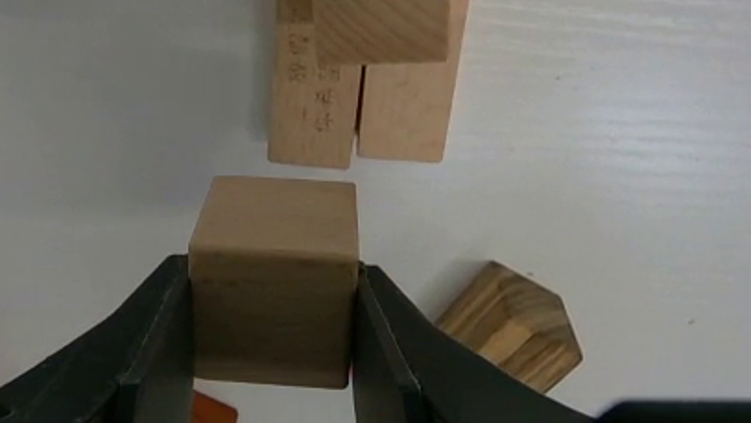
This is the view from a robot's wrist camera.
Q1. width of the tan cube at x=275, y=242, in centimeters? Digits only.
A1. 2.9

Q2. the depth at the tan cube at x=275, y=242, in centimeters? Digits only.
A2. 12.9

